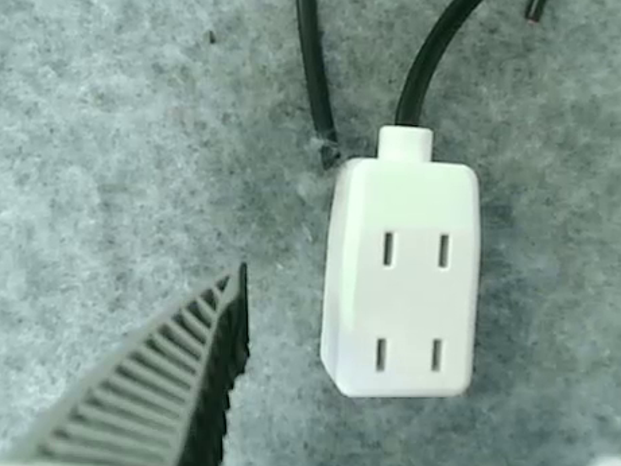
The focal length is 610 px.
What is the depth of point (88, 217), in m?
0.14
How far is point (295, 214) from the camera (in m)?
0.14
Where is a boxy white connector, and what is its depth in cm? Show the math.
Pixel: (404, 229)
Edge pixels: (394, 395), (411, 127)
Size in the image = √((411 − 394)² + (395 − 127)²) = 269 px
True size ≈ 5.5 cm
Distance = focal length × true size ÷ size in the image = 610 × 5.5 ÷ 269 = 12.5 cm
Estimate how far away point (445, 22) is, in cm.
13.4
